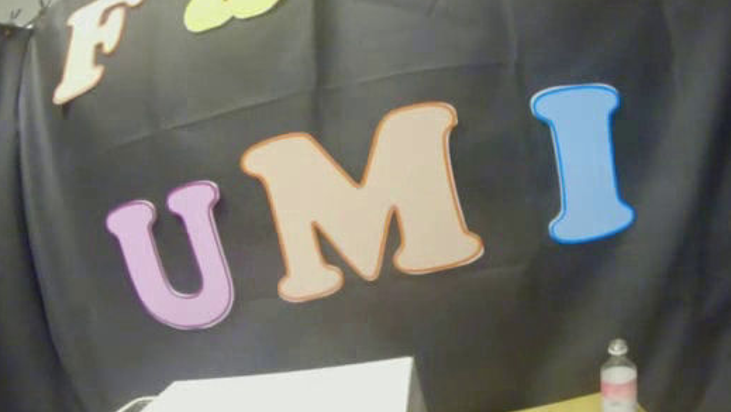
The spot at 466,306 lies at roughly 75 cm from the camera.
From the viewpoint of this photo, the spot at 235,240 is 81 cm away.
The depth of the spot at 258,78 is 79 cm.
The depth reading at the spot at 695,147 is 66 cm.
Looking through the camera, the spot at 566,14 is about 69 cm away.
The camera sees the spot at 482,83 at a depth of 72 cm.
